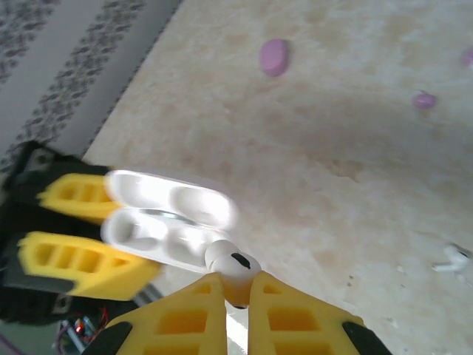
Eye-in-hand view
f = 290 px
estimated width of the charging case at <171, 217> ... 2.1 inches
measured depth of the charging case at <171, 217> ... 5.2 inches
